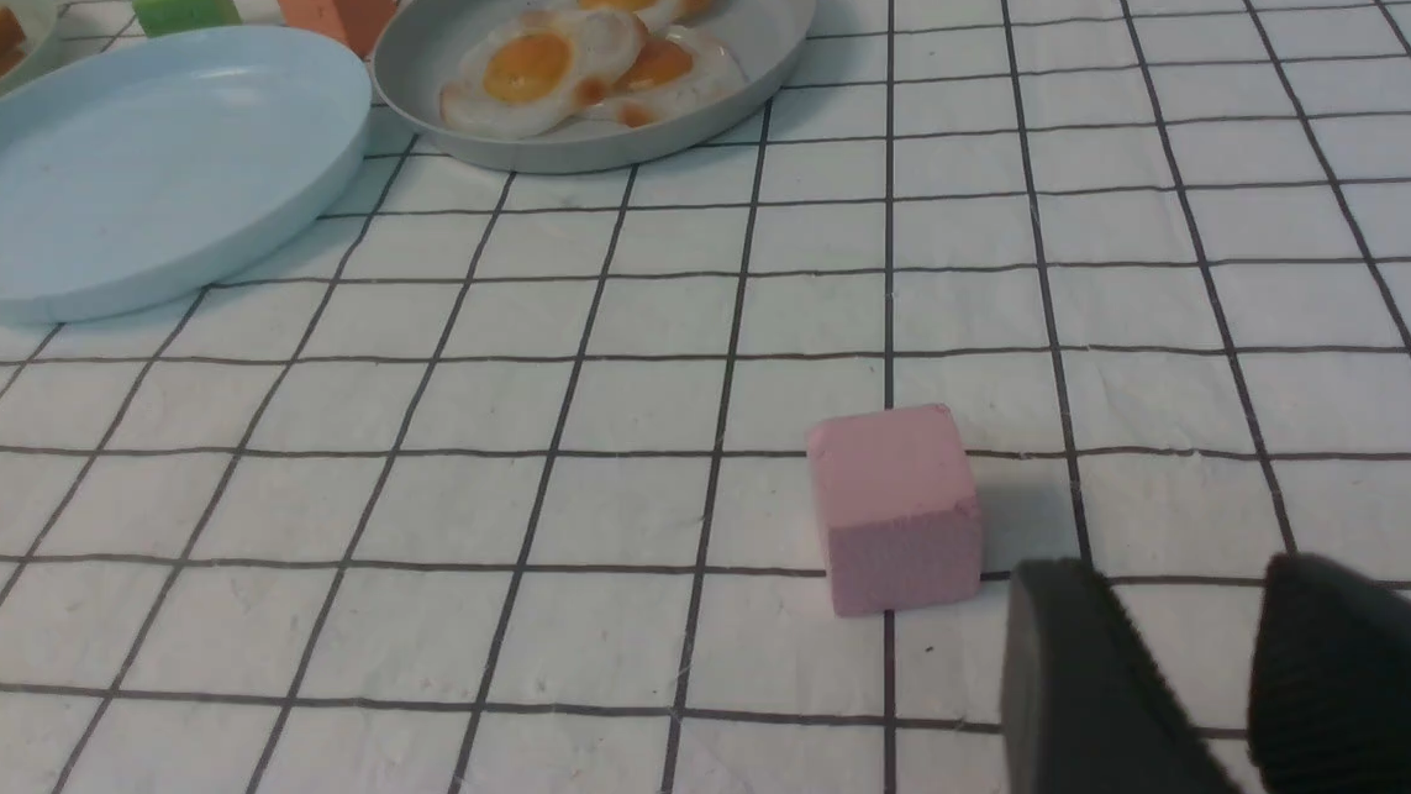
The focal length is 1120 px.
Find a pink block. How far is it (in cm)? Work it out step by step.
Position in the image: (896, 508)
Edge pixels: (883, 411), (912, 609)
Apparent size = √((912 - 883)² + (609 - 411)²) = 200 px
Physical size ≈ 4.7 cm
Distance = focal length × physical size / apparent size = 1120 × 4.7 / 200 = 26.3 cm
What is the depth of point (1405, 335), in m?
0.311
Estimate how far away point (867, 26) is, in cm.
47.9
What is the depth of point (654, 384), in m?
0.334
